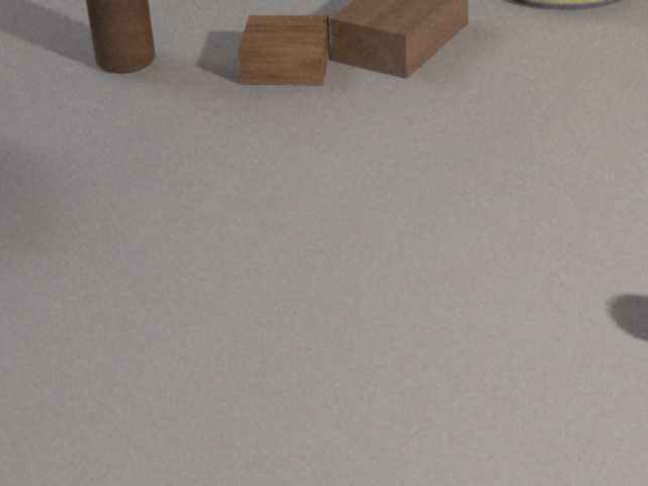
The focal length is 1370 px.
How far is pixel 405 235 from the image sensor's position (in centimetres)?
44.5

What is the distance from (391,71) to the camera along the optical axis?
21.00 inches

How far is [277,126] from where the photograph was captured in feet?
1.662

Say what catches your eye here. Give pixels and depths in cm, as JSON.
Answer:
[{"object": "block", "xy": [285, 50], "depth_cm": 52.3}]

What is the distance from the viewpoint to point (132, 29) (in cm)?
53.5

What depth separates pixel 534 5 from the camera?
57.7 cm

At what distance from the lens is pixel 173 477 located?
14.16 inches

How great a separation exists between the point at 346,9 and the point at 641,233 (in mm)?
164

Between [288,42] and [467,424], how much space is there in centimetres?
20.9

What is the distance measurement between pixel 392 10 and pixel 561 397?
21.3 cm

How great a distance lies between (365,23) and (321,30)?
0.057 ft

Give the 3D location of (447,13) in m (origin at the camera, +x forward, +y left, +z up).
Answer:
(0.547, -0.049, 0.092)

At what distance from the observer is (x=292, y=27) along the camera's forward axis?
538 millimetres

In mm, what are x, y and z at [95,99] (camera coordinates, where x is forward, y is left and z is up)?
(530, 88, 55)

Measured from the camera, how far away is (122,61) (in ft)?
1.776
